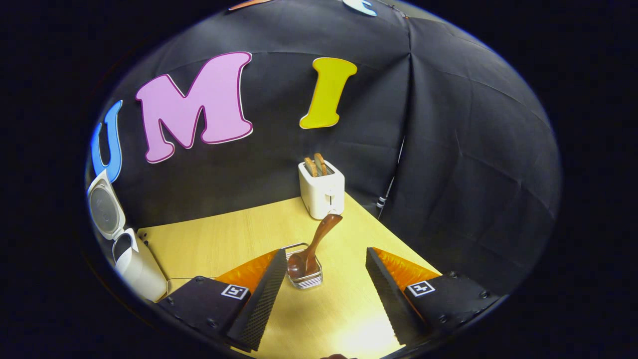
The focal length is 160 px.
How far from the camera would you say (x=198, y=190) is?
1.451ft

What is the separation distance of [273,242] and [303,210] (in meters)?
0.193

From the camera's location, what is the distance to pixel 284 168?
575 millimetres

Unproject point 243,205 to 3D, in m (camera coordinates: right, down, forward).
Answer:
(-0.299, 0.094, 0.584)

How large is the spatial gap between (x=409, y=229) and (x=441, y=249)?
0.211 m

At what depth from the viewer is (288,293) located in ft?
0.967

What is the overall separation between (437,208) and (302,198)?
1.874 feet

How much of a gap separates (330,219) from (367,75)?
56.7 cm

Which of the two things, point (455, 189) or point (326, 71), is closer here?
point (326, 71)

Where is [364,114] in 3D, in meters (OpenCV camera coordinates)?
(0.172, -0.300, 0.549)

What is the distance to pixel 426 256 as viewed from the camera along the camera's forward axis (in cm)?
59.9

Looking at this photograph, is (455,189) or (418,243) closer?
(455,189)

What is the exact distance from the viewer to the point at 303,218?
560 mm

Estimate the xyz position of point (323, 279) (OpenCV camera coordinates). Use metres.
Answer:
(0.009, 0.267, 0.332)

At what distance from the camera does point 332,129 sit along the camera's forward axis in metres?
0.573

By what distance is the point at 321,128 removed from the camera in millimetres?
545

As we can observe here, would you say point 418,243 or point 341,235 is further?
point 418,243

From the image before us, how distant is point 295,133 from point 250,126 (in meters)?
0.158

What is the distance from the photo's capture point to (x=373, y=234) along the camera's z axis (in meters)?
0.468

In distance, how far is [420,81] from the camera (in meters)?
0.415

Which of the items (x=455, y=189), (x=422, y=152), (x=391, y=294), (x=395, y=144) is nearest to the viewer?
(x=391, y=294)

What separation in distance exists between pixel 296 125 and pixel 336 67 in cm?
26.7

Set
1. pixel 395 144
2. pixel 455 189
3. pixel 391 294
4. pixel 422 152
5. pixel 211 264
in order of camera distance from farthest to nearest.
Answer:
1. pixel 395 144
2. pixel 422 152
3. pixel 455 189
4. pixel 211 264
5. pixel 391 294
